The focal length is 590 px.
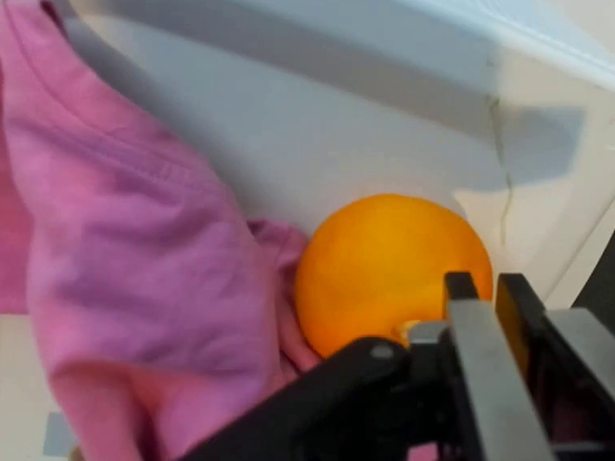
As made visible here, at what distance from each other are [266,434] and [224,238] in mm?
116

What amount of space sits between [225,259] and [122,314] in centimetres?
3.6

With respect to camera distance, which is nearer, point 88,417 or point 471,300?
point 471,300

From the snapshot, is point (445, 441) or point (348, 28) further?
point (348, 28)

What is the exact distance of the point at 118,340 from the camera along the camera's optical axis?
0.199 m

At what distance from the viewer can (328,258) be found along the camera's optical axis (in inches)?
9.08

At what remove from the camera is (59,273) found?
195mm

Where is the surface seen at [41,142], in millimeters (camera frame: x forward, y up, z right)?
(193, 27, -81)

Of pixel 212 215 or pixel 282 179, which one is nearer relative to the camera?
pixel 212 215

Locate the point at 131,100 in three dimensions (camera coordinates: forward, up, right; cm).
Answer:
(21.2, 4.5, -6.0)

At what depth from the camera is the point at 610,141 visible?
21.9 centimetres

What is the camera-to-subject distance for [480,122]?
0.218m

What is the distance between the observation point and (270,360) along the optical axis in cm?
22.1

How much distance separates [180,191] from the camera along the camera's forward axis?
0.646ft

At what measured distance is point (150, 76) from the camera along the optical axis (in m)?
0.207

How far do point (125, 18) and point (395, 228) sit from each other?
116 mm

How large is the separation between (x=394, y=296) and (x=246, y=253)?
56 mm

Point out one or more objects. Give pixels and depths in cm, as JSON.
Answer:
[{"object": "orange", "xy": [378, 260], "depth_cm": 22.2}]
